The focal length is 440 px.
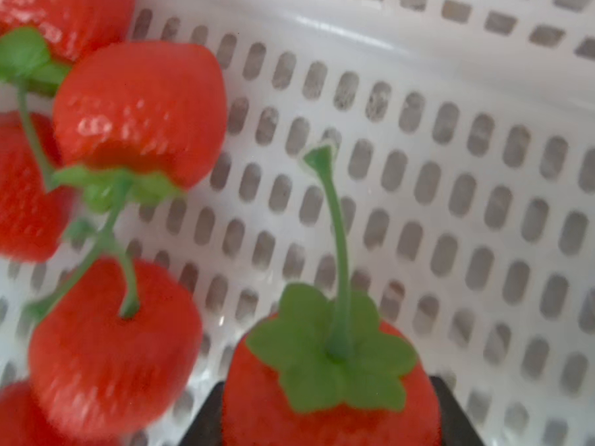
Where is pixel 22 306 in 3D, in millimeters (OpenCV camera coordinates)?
(-89, 24, 158)

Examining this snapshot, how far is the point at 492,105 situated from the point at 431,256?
4.2cm

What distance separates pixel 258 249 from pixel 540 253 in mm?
78

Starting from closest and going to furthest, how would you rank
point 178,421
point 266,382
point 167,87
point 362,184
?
point 266,382 → point 167,87 → point 362,184 → point 178,421

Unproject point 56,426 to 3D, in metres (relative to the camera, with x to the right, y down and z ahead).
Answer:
(-0.057, 0.045, 0.120)

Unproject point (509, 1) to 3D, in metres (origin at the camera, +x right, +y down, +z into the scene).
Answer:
(0.046, -0.045, 0.087)

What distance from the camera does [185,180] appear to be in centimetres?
11.1

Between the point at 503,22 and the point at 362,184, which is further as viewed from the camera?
the point at 362,184

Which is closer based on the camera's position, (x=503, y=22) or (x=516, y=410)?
(x=503, y=22)

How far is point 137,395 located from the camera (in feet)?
0.36

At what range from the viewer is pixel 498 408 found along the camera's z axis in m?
0.12

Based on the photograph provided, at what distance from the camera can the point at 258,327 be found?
83 mm

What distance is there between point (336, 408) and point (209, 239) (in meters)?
0.08

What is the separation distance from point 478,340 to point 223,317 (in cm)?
7.3

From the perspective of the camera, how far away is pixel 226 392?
0.263 feet

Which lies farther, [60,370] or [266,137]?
[266,137]

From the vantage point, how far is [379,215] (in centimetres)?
12.3

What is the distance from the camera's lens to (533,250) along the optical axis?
0.372ft

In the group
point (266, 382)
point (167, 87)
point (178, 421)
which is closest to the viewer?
point (266, 382)

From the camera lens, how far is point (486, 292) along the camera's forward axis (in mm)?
118

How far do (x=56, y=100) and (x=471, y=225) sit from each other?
107mm

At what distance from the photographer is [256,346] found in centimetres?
8.0

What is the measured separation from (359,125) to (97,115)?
0.07 meters
